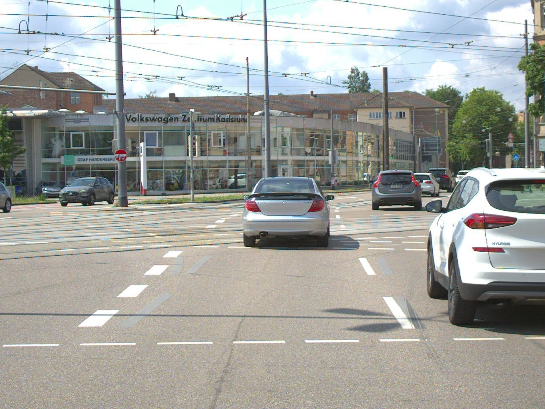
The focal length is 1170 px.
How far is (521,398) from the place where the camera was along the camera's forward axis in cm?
818

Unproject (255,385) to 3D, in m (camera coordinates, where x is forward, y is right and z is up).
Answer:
(8.68, -0.13, -1.34)

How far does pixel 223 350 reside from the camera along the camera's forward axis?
405 inches

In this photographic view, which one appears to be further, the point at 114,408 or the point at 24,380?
the point at 24,380

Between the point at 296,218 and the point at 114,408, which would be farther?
the point at 296,218

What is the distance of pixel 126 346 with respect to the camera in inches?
422

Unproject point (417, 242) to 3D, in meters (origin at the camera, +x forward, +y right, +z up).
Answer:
(24.24, 3.01, -0.79)

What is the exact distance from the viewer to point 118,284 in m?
16.4

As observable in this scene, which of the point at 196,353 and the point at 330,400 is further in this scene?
the point at 196,353

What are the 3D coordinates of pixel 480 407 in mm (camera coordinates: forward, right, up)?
(7754, 1380, -1334)

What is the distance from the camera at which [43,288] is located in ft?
51.9

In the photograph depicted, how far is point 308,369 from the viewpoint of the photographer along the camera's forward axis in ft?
30.8

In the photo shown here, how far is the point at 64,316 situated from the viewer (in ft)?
42.3

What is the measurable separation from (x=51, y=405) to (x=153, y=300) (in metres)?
6.77

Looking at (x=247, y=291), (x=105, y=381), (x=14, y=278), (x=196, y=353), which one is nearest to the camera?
(x=105, y=381)

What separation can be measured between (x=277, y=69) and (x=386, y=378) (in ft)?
223

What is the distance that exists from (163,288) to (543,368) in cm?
725

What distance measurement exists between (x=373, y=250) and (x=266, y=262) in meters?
3.30

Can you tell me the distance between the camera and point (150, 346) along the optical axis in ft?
35.0

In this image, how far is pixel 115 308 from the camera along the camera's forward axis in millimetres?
13622

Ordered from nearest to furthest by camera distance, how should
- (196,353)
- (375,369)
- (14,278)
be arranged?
1. (375,369)
2. (196,353)
3. (14,278)

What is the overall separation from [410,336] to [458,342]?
525 millimetres

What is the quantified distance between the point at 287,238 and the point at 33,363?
13.2 meters
